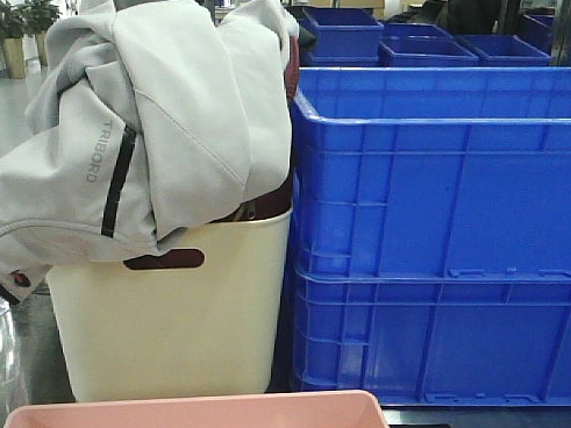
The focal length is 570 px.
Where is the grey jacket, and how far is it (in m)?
(151, 121), 0.411 m
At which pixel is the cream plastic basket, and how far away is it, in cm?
(214, 327), 58.6 cm
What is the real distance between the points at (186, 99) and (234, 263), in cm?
17.8
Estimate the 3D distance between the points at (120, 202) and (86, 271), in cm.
13.8
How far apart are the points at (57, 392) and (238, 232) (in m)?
0.31
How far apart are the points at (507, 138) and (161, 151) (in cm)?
32.4
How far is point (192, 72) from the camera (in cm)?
45.1
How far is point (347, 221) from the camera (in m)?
0.55
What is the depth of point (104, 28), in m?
0.44
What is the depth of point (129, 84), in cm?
41.7
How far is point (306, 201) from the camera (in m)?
0.57
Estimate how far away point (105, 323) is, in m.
0.57
